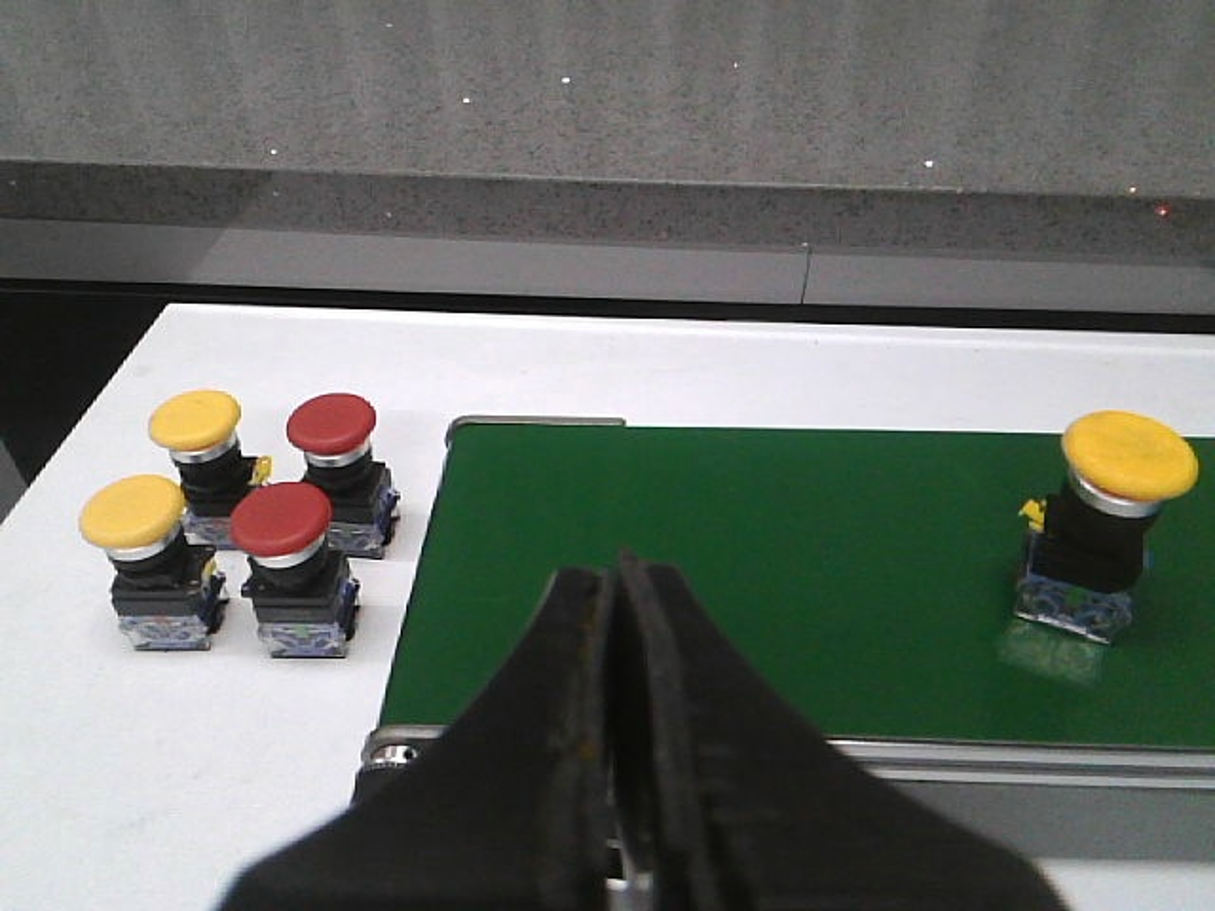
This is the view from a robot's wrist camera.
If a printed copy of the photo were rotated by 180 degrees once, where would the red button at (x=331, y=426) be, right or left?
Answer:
right
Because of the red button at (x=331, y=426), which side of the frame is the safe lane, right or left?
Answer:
right
